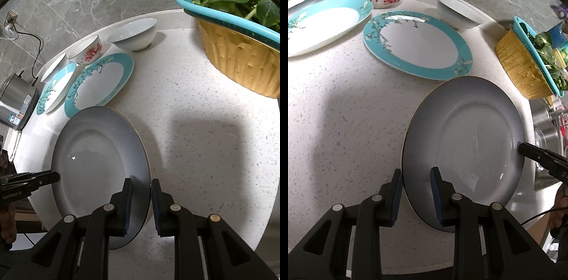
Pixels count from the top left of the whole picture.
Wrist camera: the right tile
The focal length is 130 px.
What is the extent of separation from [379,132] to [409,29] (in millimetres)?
201

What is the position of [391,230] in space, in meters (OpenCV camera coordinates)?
(-0.040, 0.106, 0.125)

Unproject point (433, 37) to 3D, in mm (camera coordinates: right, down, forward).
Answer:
(15, -193, 198)

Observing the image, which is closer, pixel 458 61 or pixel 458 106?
pixel 458 106

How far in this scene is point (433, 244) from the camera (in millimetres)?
143

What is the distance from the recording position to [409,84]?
16.2 cm

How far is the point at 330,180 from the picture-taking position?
11.0 centimetres

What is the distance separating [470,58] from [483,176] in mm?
204

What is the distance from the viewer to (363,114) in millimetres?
133

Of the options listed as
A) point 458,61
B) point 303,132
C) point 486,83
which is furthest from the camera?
point 458,61

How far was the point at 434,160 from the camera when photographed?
13.4cm

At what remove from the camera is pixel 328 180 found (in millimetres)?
108

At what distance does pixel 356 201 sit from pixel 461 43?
31.5 centimetres

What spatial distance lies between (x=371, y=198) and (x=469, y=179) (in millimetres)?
122

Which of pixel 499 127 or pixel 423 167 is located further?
pixel 499 127

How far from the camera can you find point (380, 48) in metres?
0.142

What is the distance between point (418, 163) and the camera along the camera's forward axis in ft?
0.406
